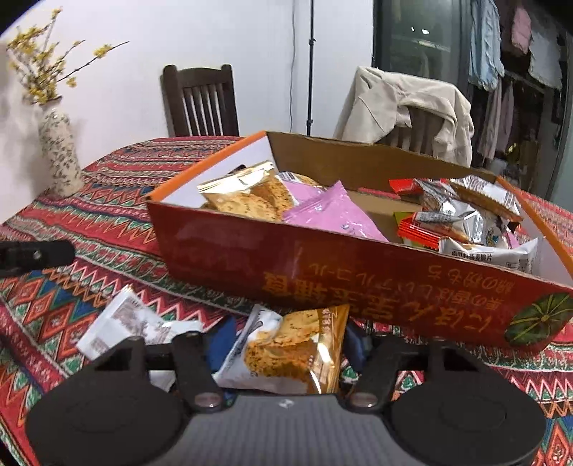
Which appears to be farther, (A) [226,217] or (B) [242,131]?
(B) [242,131]

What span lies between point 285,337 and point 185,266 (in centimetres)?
10.6

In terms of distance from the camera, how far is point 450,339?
151 millimetres

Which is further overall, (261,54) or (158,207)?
(261,54)

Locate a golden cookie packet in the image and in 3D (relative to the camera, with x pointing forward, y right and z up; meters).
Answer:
(286, 355), at (0.107, 0.000, -0.040)

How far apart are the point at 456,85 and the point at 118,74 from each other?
6.327 ft

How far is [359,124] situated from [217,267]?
967mm

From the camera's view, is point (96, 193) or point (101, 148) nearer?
point (96, 193)

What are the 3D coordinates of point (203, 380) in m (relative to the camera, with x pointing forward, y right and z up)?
(0.064, -0.022, -0.032)

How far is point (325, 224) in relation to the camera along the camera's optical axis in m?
0.182

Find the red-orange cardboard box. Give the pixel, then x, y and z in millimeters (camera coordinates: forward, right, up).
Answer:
(322, 265), at (143, 19, -4)

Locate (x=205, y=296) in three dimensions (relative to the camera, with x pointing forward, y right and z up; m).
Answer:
(0.187, -0.060, -0.028)

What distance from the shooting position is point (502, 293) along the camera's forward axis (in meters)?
0.114

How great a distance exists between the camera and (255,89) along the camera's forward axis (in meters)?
1.141

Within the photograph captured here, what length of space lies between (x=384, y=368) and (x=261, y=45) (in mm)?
1500

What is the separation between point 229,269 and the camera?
0.170 metres

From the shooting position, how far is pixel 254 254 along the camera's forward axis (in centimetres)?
15.5

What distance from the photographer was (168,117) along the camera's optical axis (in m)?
0.714

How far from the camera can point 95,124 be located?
0.472 m

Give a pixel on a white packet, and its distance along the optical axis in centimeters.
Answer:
(122,323), 14.7 centimeters
